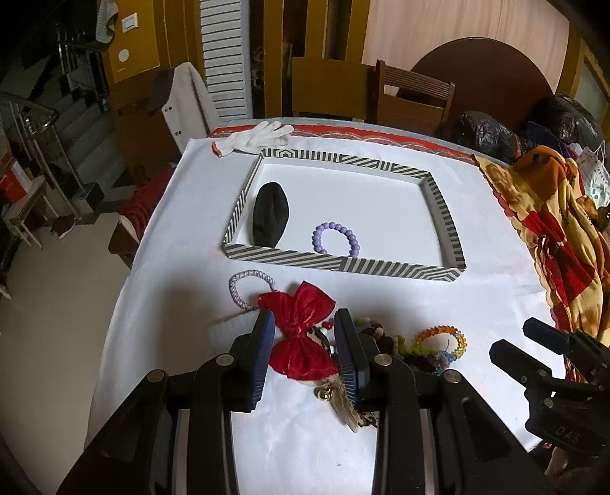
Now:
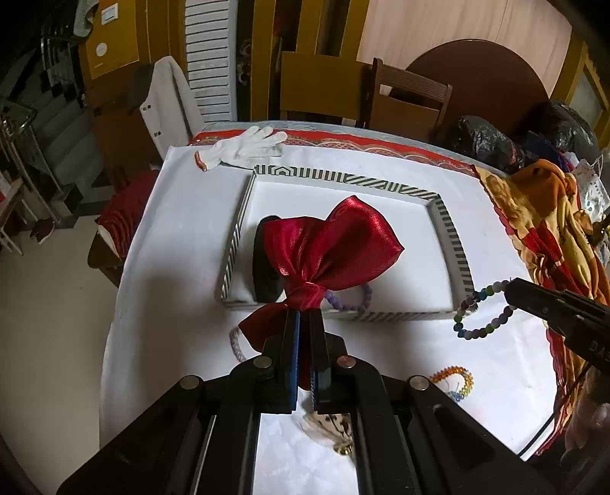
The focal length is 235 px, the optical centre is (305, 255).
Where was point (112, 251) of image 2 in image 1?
[132, 237]
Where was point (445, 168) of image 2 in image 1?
[443, 156]
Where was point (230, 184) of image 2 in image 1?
[241, 167]
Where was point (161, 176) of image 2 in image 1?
[180, 164]
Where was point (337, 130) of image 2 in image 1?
[340, 124]
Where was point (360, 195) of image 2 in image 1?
[356, 175]
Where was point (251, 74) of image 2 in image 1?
[264, 79]
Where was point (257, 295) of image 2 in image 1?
[255, 244]
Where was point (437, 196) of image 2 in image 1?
[428, 174]
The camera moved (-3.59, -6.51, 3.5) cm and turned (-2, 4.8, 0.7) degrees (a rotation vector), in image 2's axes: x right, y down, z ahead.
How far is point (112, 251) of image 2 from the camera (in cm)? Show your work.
In image 1: (132, 237)
Lens distortion: too large to triangulate
Depth by eye ≈ 62.0 cm
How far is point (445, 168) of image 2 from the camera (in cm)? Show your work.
In image 1: (443, 156)
Lens distortion: too large to triangulate
Depth by eye ≈ 50.8 cm
